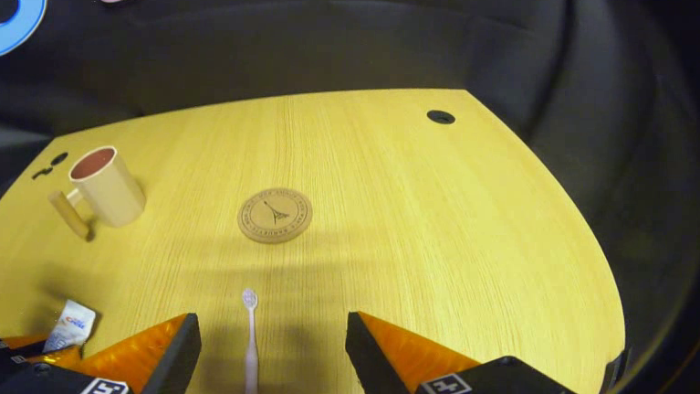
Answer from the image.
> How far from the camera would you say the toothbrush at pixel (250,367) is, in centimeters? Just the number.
20.3
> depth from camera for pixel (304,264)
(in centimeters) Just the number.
29.2
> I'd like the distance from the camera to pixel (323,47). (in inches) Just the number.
18.9
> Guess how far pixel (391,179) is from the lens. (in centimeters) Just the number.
39.3
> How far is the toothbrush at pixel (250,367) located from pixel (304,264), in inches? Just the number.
5.1
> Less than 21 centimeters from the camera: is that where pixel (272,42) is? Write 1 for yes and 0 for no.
0
